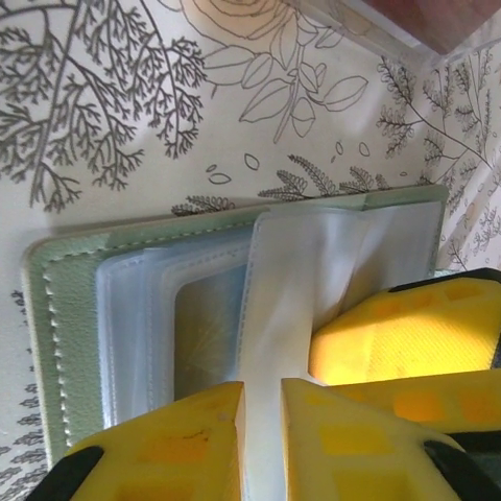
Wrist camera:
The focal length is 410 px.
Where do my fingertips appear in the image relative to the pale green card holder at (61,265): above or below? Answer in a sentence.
The fingertips appear below the pale green card holder at (61,265) in the image.
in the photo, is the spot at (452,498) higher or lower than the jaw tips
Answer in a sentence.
In the photo, the spot at (452,498) appears lower than the jaw tips.
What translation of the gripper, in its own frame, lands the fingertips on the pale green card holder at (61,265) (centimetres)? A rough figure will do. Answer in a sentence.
To bring the fingertips to the pale green card holder at (61,265), the gripper must move 4 cm left, 4 cm up and 0 cm back.
